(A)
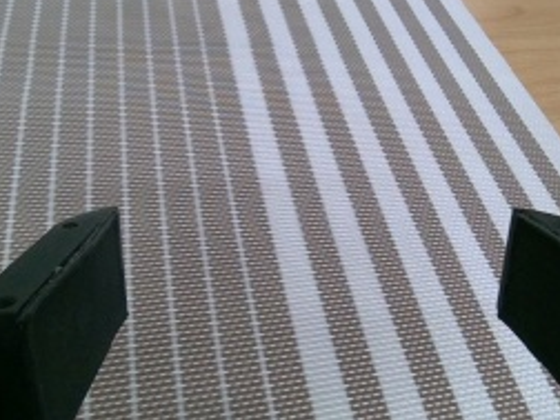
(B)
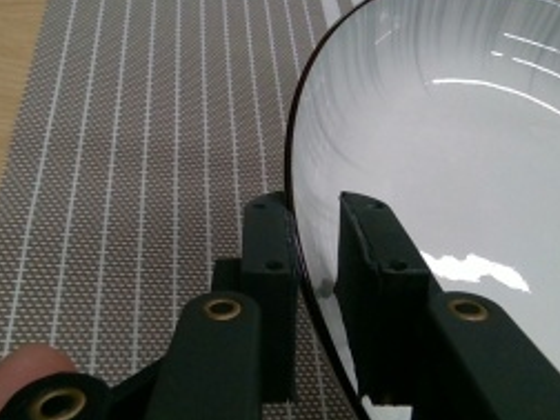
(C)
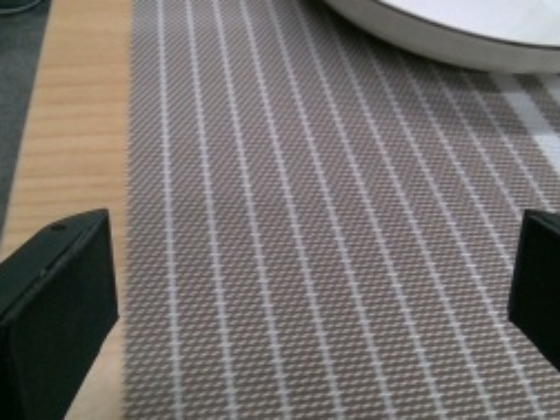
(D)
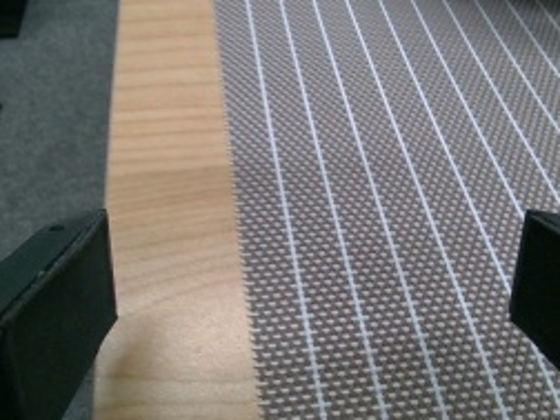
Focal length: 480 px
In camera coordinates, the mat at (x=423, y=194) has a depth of 13.3 cm.
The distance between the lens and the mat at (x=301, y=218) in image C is 15.1 cm.
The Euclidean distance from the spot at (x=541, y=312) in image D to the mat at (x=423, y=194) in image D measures 5.2 cm.
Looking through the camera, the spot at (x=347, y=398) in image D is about 10.2 cm away.
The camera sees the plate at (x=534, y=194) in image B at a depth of 16.9 cm.
